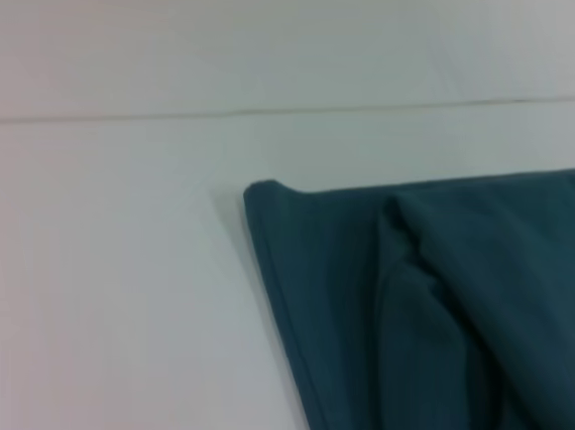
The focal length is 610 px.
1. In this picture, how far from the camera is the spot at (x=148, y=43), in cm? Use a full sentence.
The camera sees the spot at (x=148, y=43) at a depth of 33.3 centimetres.
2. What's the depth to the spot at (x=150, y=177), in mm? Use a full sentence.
The spot at (x=150, y=177) lies at roughly 271 millimetres from the camera.
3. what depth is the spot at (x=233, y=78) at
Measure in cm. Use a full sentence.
In this image, the depth of the spot at (x=233, y=78) is roughly 32.9 centimetres.
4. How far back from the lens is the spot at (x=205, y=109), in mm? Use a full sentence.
The estimated depth of the spot at (x=205, y=109) from the camera is 307 millimetres.
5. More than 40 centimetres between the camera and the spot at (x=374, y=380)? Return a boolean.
false
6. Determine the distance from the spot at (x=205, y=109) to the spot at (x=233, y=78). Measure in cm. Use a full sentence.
Going straight from the spot at (x=205, y=109) to the spot at (x=233, y=78) covers 3.2 centimetres.
